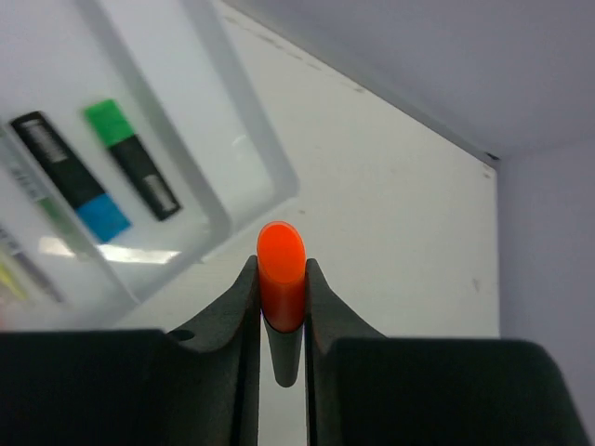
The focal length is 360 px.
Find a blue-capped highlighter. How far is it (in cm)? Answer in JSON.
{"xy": [94, 206], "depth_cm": 27.2}
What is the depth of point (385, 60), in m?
0.518
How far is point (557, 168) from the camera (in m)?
0.748
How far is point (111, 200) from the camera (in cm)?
28.4
